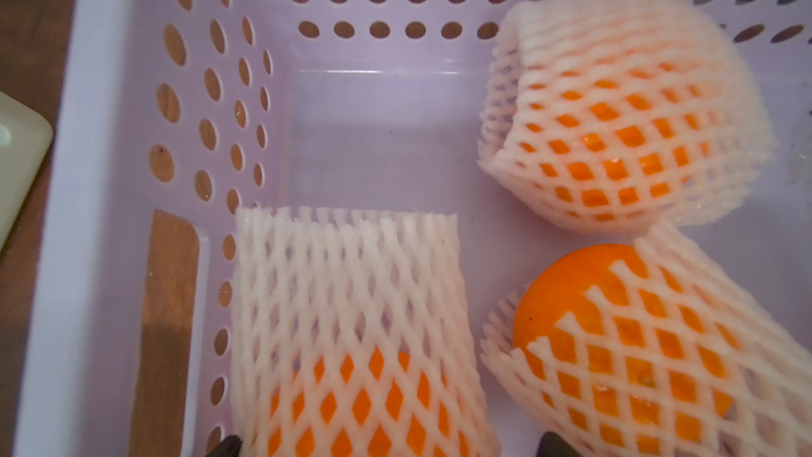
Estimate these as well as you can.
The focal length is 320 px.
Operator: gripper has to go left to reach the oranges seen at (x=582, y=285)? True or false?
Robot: false
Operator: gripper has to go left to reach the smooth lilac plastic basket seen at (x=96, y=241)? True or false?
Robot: true
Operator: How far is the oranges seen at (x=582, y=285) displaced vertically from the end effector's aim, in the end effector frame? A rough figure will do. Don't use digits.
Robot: up four centimetres
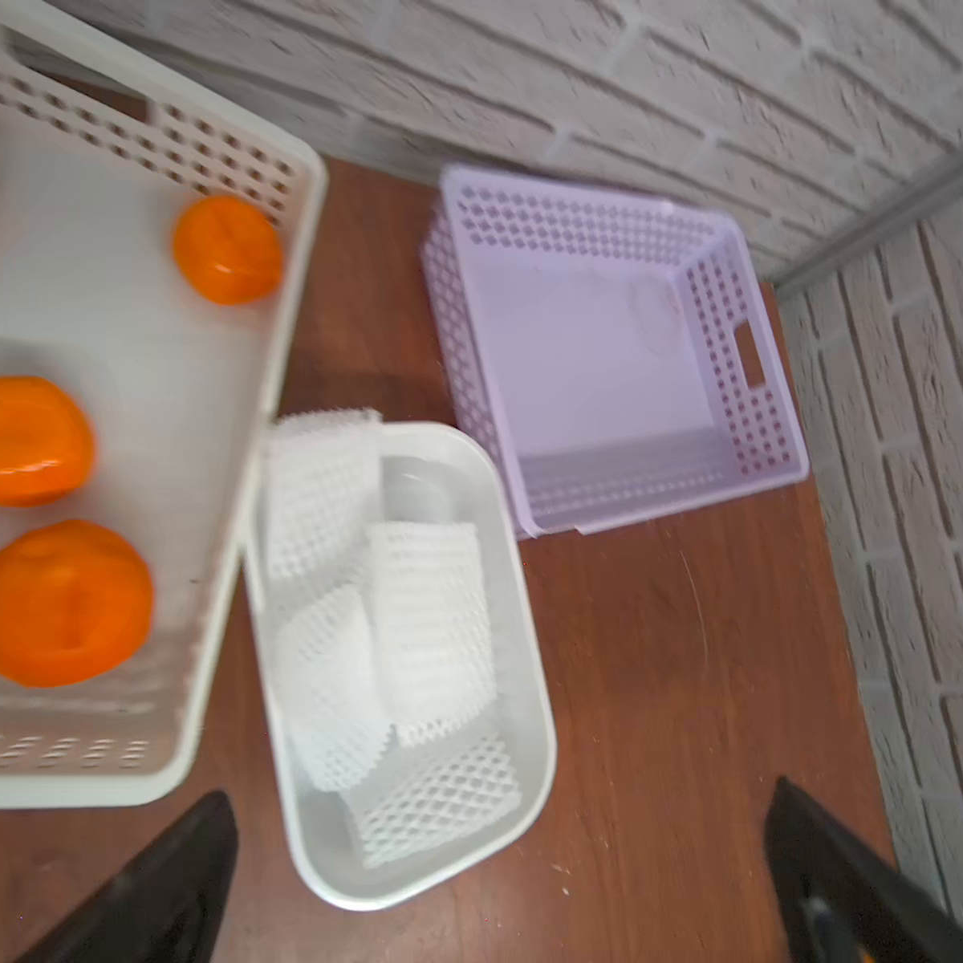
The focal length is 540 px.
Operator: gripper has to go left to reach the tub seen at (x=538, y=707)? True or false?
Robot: false
